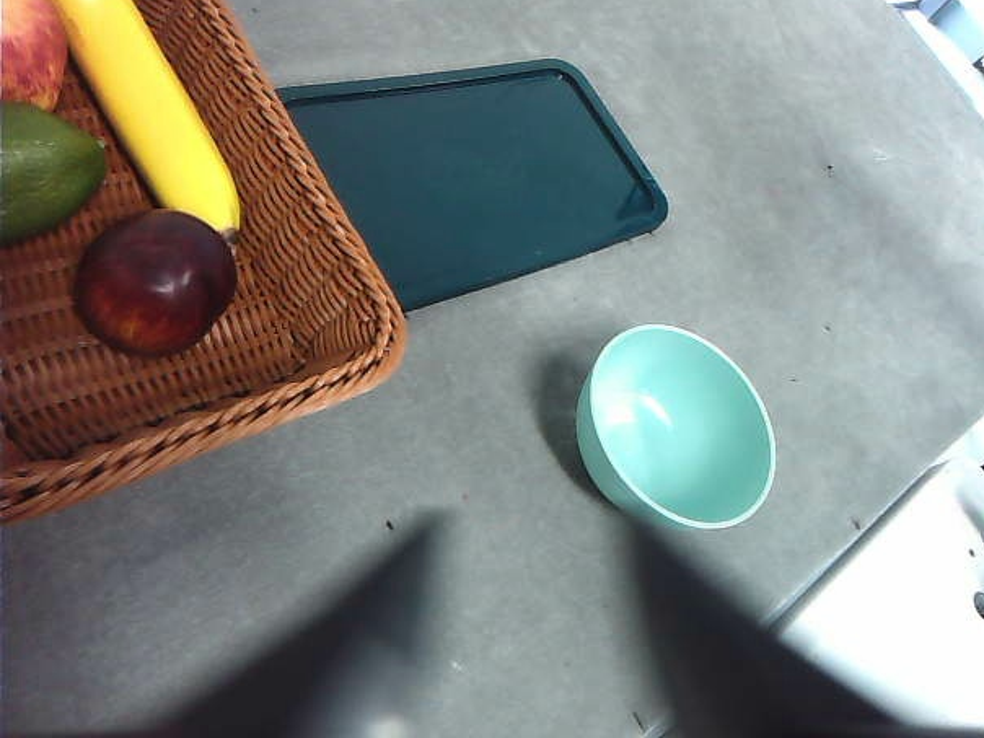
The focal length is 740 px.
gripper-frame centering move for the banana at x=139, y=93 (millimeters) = left: 193 and up: 60
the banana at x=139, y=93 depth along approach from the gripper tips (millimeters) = 277
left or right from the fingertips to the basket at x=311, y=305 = left
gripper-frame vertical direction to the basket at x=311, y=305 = down
